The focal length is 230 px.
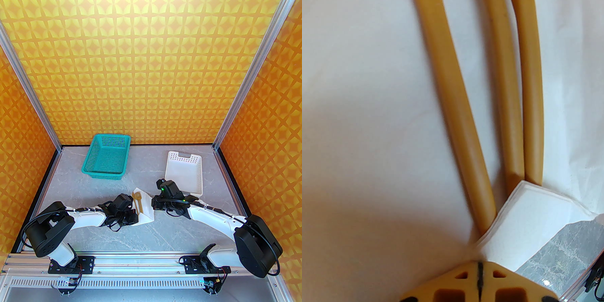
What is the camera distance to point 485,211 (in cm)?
7.6

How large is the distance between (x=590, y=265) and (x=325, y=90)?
0.316m

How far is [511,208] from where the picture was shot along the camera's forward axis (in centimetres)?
8.2

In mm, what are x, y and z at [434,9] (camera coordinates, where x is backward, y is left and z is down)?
(-51, 6, -38)

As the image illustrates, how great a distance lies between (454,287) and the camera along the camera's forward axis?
0.067 metres

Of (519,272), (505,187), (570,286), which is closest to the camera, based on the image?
(505,187)

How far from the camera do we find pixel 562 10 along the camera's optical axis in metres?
0.083

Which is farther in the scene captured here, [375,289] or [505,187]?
[505,187]

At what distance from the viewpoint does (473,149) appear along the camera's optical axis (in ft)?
0.221

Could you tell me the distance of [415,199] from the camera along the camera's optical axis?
66mm

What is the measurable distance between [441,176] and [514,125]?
0.096 ft

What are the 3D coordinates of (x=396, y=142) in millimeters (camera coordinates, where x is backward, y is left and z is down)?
(-60, 15, -2)

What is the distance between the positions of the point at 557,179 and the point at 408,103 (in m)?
0.088

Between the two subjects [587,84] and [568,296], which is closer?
[587,84]

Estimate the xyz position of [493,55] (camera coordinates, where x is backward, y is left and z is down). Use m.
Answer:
(-0.070, -0.013, -0.032)

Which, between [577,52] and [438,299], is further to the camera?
[577,52]

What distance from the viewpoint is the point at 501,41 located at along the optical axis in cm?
6.3

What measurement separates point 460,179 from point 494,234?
1.15 inches

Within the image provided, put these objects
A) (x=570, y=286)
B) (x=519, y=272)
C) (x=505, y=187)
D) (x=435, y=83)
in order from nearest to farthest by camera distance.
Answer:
(x=435, y=83) < (x=505, y=187) < (x=519, y=272) < (x=570, y=286)

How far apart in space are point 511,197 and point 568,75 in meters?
0.066

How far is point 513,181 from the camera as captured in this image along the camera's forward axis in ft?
0.265

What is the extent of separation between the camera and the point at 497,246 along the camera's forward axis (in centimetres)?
8.7
